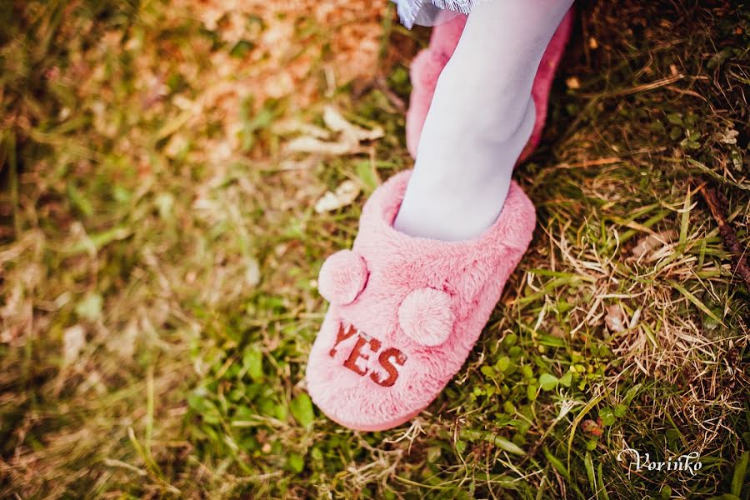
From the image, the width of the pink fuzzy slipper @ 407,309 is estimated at 5 inches.
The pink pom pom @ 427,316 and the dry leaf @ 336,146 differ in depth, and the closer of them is the pink pom pom.
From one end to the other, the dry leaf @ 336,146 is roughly 4 inches.
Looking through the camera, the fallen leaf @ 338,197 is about 23 inches away.
